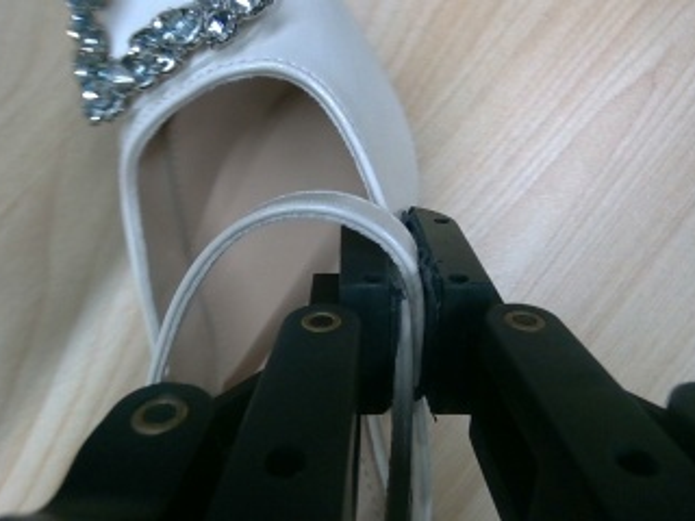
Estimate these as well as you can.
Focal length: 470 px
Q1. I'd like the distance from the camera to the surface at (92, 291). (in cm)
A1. about 15.4 centimetres

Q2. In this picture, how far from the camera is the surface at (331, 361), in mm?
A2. about 69 millimetres

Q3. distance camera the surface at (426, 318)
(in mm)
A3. about 91 millimetres

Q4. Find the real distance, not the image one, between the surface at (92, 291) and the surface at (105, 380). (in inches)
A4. about 1.2 inches

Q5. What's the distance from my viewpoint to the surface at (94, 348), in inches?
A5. about 6.1 inches

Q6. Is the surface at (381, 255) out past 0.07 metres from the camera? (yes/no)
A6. yes

